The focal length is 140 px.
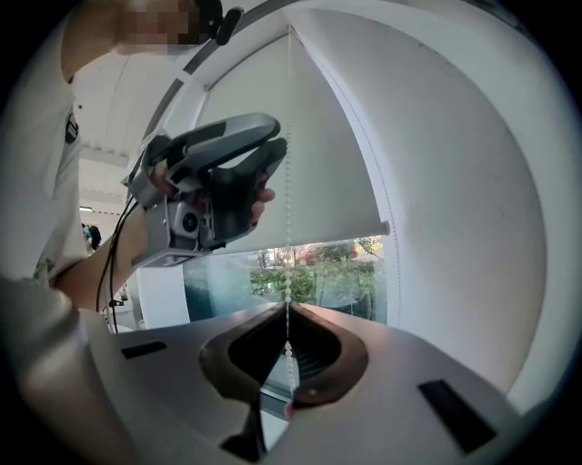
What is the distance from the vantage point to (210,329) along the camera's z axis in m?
0.06

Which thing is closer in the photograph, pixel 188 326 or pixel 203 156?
pixel 188 326

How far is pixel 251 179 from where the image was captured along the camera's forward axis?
125mm

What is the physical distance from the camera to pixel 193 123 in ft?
1.99

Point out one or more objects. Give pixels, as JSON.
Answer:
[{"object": "white bead chain", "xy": [288, 136]}]

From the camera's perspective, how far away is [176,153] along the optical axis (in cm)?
8.4

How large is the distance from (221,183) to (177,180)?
41 millimetres

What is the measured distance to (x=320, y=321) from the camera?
0.245ft

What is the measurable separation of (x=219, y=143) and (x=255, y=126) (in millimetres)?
32

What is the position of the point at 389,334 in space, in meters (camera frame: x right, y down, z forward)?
(0.053, 0.055, 0.055)

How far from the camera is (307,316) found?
8.3cm

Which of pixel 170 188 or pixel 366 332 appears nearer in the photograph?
pixel 366 332

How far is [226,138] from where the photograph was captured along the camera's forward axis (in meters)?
0.09

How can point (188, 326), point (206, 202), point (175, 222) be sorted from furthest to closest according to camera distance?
point (206, 202) → point (175, 222) → point (188, 326)

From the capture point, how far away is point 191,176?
0.10 m

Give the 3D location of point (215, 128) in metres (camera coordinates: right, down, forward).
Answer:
(-0.060, -0.083, 0.084)

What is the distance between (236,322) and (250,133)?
13.7 centimetres
